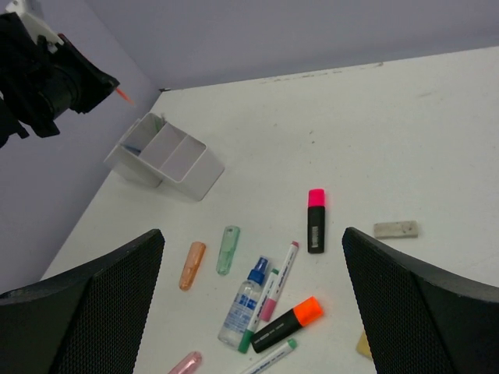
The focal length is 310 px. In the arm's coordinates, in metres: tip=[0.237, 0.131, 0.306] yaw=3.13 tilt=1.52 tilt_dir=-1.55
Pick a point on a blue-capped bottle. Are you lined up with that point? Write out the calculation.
Blue-capped bottle: at (248, 295)
Spot straight below the gripper: (364, 339)
Offset right in the picture ~ -0.147 m
Offset up in the picture ~ 0.066 m
Picture right, in the arm's axes = (cos(yaw), sin(yaw)) = (cos(3.13), sin(3.13)) = (-1.000, 0.012)
Picture up, in the arm's axes = (-sin(yaw), cos(yaw)) = (-0.012, -1.000)
Move = offset right * picture right + offset up * picture up = -0.147 * (-1.000, 0.012) + 0.066 * (-0.012, -1.000) = (0.146, -0.068) m
Target = tip + move = (0.237, 0.131) + (0.146, -0.068) = (0.383, 0.063) m
Distance to move = sqrt(0.146**2 + (-0.068)**2) = 0.161 m
Lined up (within 0.02 m)? 0.161 >= 0.02, so no
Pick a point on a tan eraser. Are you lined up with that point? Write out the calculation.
Tan eraser: at (406, 229)
Spot straight below the gripper: (364, 339)
Offset right in the picture ~ 0.081 m
Offset up in the picture ~ 0.125 m
Picture right, in the arm's axes = (cos(yaw), sin(yaw)) = (cos(3.13), sin(3.13)) = (-1.000, 0.012)
Picture up, in the arm's axes = (-sin(yaw), cos(yaw)) = (-0.012, -1.000)
Move = offset right * picture right + offset up * picture up = 0.081 * (-1.000, 0.012) + 0.125 * (-0.012, -1.000) = (-0.083, -0.124) m
Target = tip + move = (0.237, 0.131) + (-0.083, -0.124) = (0.154, 0.007) m
Distance to move = sqrt((-0.083)**2 + (-0.124)**2) = 0.149 m
Lined up (within 0.02 m)? 0.149 >= 0.02, so no
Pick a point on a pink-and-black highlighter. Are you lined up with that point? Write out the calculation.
Pink-and-black highlighter: at (316, 227)
Spot straight below the gripper: (364, 339)
Offset right in the picture ~ -0.038 m
Offset up in the picture ~ 0.155 m
Picture right, in the arm's axes = (cos(yaw), sin(yaw)) = (cos(3.13), sin(3.13)) = (-1.000, 0.012)
Picture up, in the arm's axes = (-sin(yaw), cos(yaw)) = (-0.012, -1.000)
Move = offset right * picture right + offset up * picture up = -0.038 * (-1.000, 0.012) + 0.155 * (-0.012, -1.000) = (0.036, -0.155) m
Target = tip + move = (0.237, 0.131) + (0.036, -0.155) = (0.273, -0.024) m
Distance to move = sqrt(0.036**2 + (-0.155)**2) = 0.159 m
Lined up (within 0.02 m)? 0.159 >= 0.02, so no
